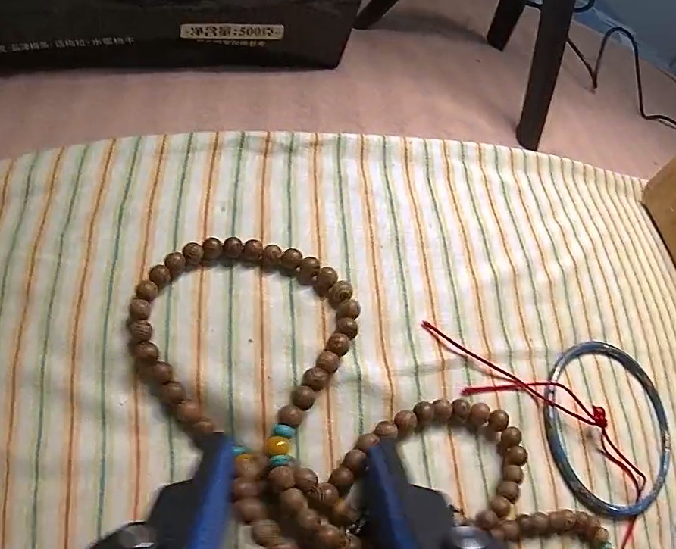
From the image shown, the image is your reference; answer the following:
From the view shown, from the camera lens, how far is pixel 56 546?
3.36 inches

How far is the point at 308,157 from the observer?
0.17 metres

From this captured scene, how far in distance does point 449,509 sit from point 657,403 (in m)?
0.13

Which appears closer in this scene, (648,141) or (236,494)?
(236,494)

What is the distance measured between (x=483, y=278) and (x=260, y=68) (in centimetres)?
13.9

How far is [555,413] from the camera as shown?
0.471 feet

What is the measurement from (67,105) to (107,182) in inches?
2.25

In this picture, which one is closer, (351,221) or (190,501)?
(190,501)

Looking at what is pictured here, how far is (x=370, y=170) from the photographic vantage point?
177 millimetres

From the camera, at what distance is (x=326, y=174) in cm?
17.0

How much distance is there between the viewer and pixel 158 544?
0.07 metres

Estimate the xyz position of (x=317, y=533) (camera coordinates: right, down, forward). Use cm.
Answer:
(-0.4, 6.4, 10.3)

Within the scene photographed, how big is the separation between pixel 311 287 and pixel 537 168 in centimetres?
13.8

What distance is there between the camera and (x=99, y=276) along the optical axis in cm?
12.7

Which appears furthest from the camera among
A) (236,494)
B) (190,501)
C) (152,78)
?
(152,78)

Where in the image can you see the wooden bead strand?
(251, 338)

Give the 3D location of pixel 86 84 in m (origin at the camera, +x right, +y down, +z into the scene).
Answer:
(-0.109, -0.089, 0.174)

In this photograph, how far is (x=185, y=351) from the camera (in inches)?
4.84
